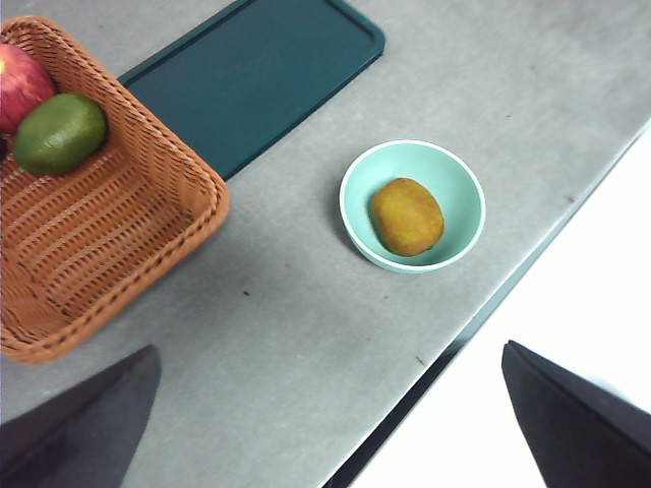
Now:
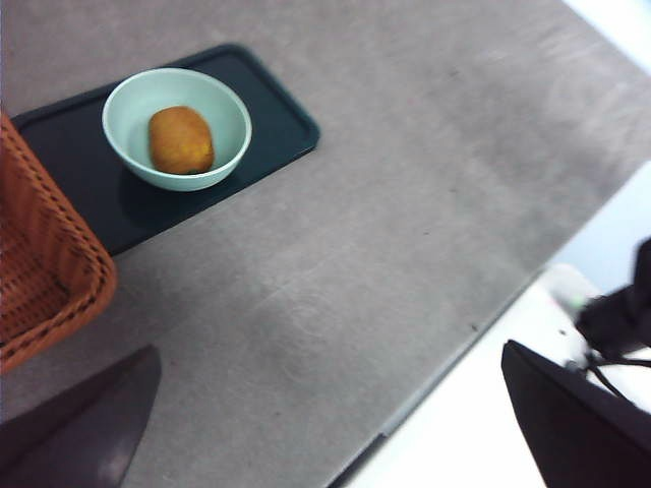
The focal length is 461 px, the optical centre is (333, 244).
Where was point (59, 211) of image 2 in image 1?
[171, 145]
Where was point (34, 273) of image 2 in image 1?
[161, 207]
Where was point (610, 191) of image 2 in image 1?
out of view
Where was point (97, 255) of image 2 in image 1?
[209, 176]
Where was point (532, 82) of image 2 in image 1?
out of view
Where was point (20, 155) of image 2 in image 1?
[129, 103]
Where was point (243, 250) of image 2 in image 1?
[331, 162]
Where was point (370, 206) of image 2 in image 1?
[447, 101]
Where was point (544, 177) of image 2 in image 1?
[634, 37]
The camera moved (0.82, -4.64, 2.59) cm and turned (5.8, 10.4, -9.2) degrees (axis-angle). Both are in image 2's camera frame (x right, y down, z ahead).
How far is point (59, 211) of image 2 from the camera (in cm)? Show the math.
Same point in image 1: (171, 145)
Lens distortion: small
Without the rotation = (171, 145) rotated by (-5.8, -10.4, 9.2) degrees = (90, 154)
Shift in y = 154 - 211 = -57 px
Pixels from centre = 154 - 244 = -90 px
Depth = (focal length · move down - pixels from centre · move ahead) / shift = (461 · (-4.64) - (-90) · 2.59) / (-57) = (-2139.04 - (-233.1)) / (-57) = -1905.94 / (-57) = 33.4 cm
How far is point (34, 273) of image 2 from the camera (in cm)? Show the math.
Same point in image 1: (161, 207)
Lens distortion: small
Without the rotation = (161, 207) rotated by (-5.8, -10.4, 9.2) degrees = (65, 216)
Shift in y = 216 - 273 = -57 px
Pixels from centre = 216 - 244 = -28 px
Depth = (focal length · move down - pixels from centre · move ahead) / shift = (461 · (-4.64) - (-28) · 2.59) / (-57) = (-2139.04 - (-72.52)) / (-57) = -2066.52 / (-57) = 36.3 cm
